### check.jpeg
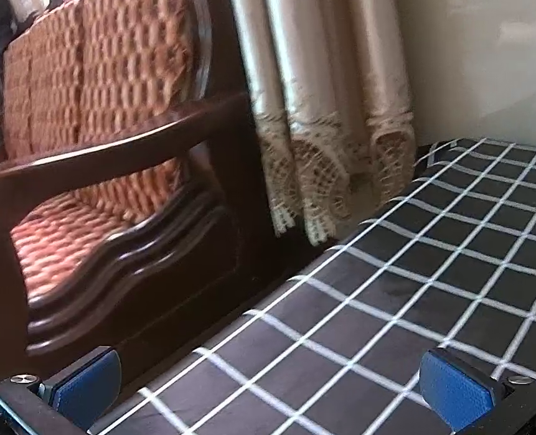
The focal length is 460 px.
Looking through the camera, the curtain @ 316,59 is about 551mm away.
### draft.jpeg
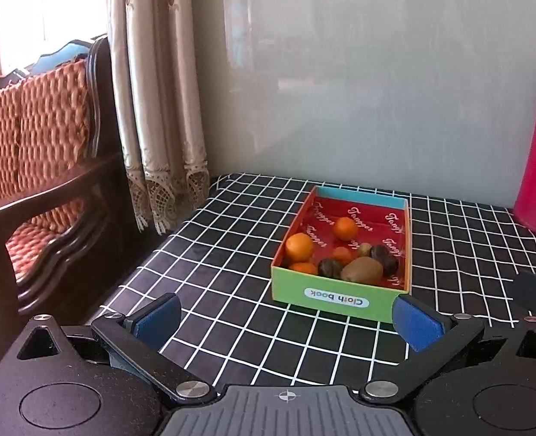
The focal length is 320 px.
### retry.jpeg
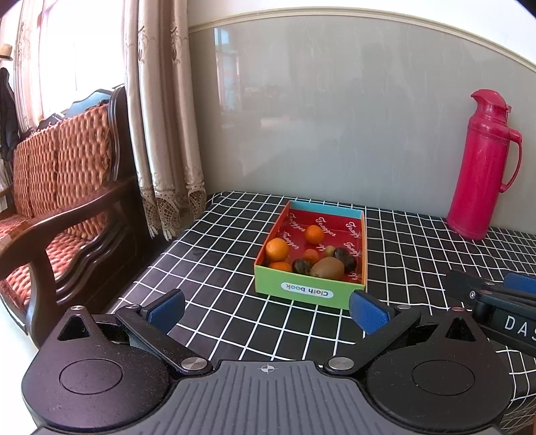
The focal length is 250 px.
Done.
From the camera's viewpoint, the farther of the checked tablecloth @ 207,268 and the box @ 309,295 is the checked tablecloth.
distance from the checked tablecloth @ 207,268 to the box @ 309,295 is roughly 196mm
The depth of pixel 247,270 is 444mm.
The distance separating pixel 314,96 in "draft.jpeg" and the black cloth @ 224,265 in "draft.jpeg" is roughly 420mm.
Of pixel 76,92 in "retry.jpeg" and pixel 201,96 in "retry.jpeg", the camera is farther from pixel 76,92 in "retry.jpeg".
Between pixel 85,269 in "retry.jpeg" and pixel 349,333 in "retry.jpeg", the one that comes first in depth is pixel 349,333 in "retry.jpeg".
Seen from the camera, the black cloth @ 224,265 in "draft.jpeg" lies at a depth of 476mm.
